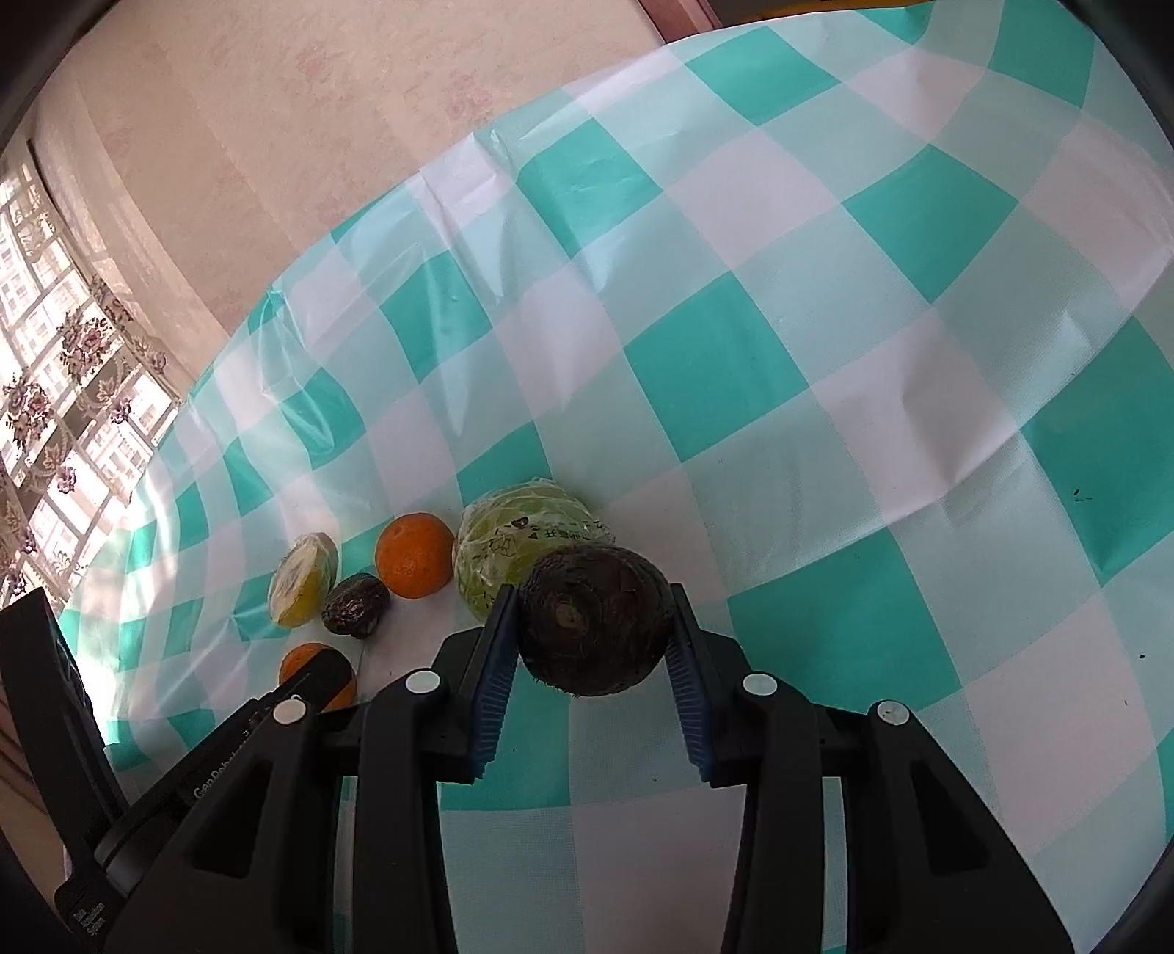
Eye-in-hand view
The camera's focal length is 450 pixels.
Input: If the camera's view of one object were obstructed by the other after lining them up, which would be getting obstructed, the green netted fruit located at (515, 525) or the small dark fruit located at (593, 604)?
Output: The green netted fruit.
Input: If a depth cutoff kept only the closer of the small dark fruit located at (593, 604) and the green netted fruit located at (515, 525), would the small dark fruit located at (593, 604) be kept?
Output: Yes.
